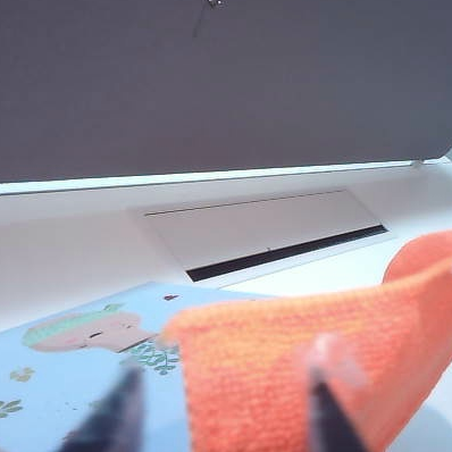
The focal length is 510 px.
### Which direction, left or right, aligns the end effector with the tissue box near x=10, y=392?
Looks like left.

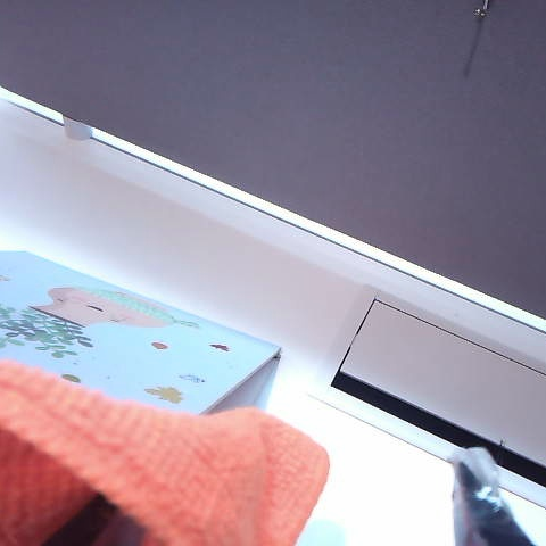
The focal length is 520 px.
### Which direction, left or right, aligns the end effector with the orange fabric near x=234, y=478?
Looks like left.

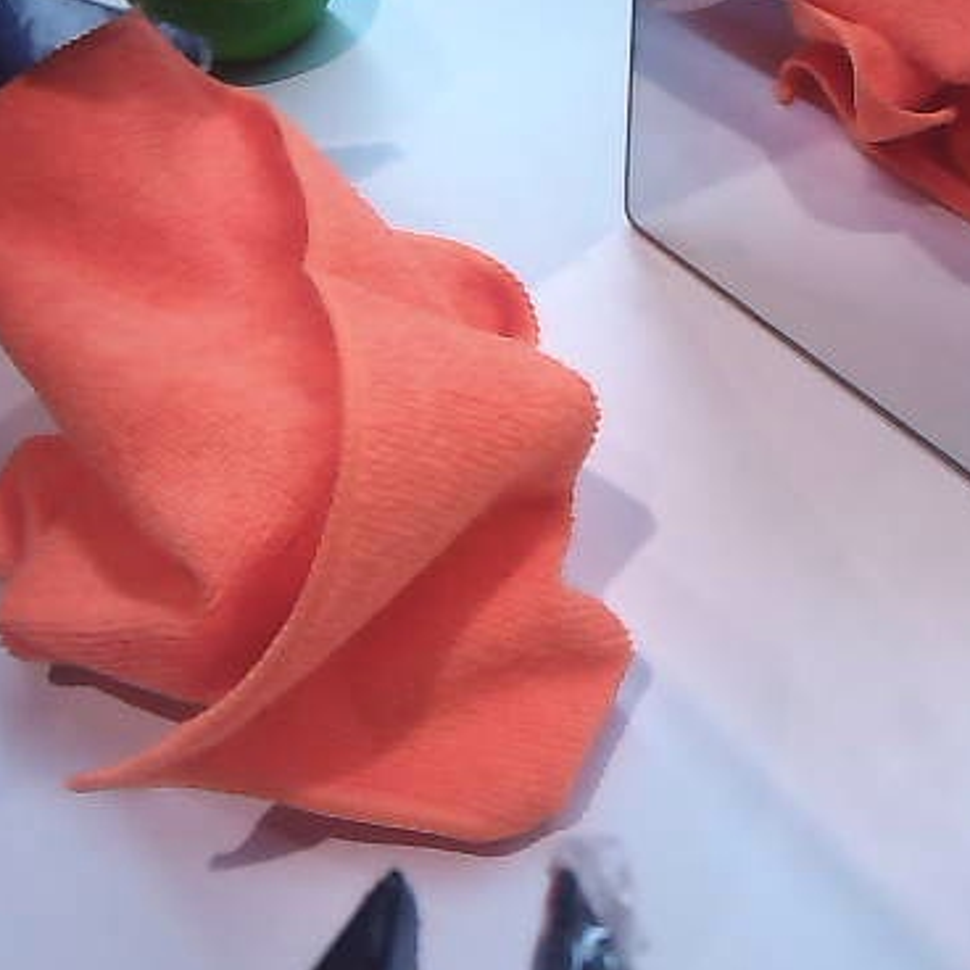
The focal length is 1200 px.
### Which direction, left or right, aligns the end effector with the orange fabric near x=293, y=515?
Looks like left.

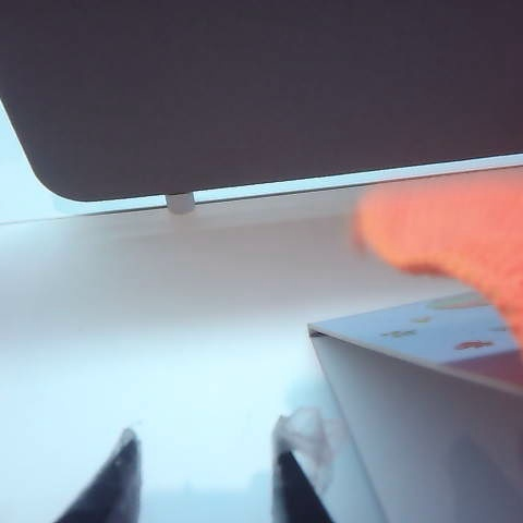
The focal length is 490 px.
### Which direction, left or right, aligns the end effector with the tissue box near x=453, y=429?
Looks like right.

